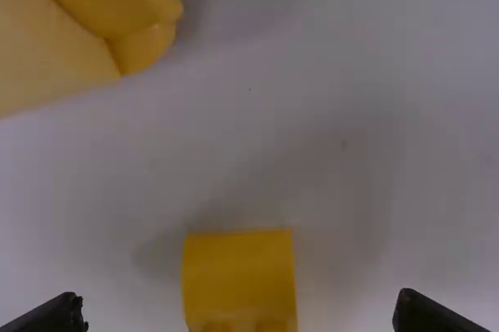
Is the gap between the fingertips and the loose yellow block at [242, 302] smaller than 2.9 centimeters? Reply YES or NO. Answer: YES
